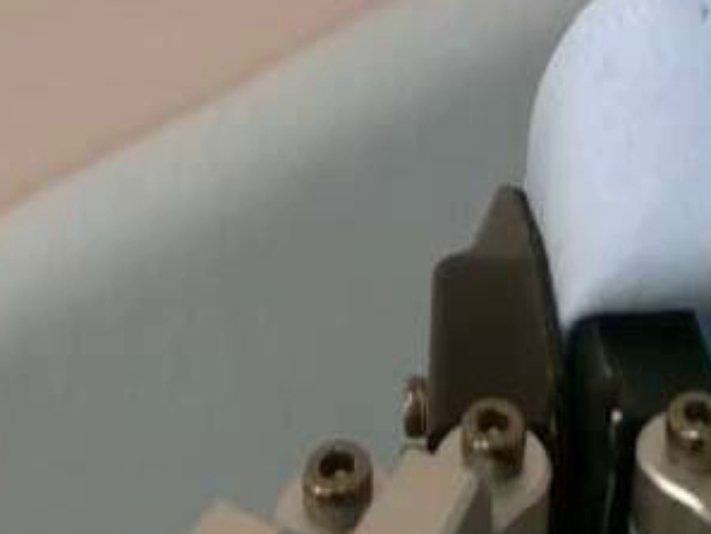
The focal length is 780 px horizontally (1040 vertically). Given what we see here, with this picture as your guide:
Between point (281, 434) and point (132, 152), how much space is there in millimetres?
191

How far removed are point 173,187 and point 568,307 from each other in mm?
468

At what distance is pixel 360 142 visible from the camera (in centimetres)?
53.1

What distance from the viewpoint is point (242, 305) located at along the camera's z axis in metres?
0.543

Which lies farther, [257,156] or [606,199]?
[257,156]

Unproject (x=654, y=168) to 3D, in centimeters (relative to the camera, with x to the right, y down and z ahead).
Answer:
(4.8, -1.2, 11.9)

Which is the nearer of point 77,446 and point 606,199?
point 606,199

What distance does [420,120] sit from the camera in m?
0.525

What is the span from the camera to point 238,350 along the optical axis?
1.806ft

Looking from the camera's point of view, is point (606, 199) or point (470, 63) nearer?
point (606, 199)

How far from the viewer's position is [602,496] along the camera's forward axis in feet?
0.335

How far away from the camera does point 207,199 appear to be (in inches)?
21.45

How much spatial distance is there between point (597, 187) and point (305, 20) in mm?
516

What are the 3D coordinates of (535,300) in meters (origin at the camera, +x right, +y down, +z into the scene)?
(0.029, 0.004, 0.122)

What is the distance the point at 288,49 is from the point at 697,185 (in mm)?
531

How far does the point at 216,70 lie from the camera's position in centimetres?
62.3

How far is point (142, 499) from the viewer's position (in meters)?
0.572

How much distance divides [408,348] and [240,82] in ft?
0.688

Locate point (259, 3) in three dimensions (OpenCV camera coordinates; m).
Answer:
(-0.071, -0.151, 0.608)

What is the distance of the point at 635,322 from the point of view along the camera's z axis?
11.5 centimetres

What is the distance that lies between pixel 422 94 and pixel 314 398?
0.580ft
